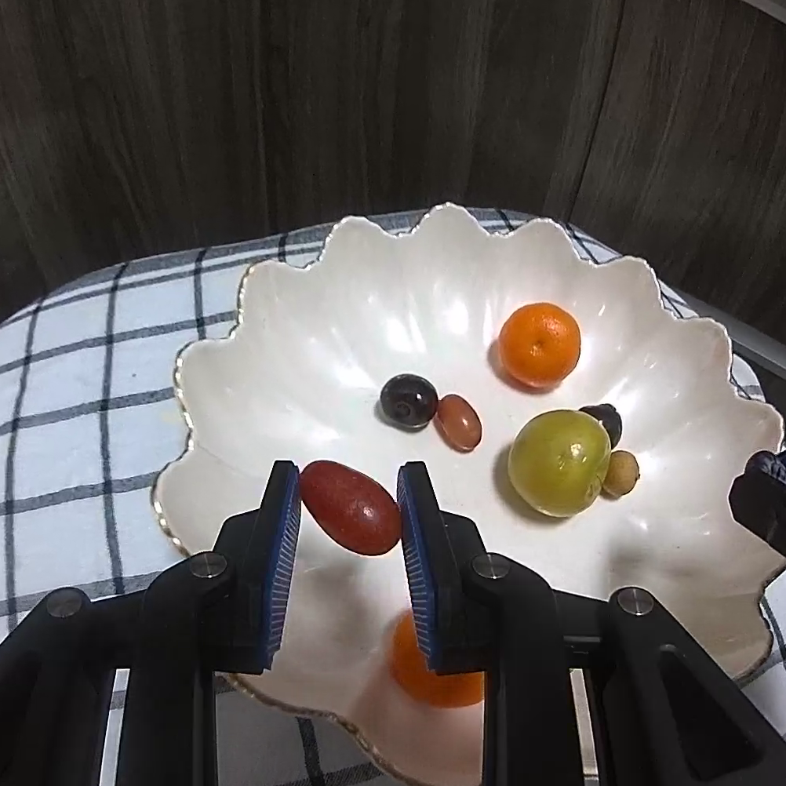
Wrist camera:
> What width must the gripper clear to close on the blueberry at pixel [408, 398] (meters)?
0.028 meters.
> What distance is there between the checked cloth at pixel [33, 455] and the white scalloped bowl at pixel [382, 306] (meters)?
0.214 meters.
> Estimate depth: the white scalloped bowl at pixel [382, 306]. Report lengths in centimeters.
26.6 centimeters.
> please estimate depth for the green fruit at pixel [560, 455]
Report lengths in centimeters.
18.3 centimeters.
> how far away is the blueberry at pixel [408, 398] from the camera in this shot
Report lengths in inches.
9.1 inches.
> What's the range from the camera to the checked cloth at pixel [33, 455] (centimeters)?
22.1 centimeters.
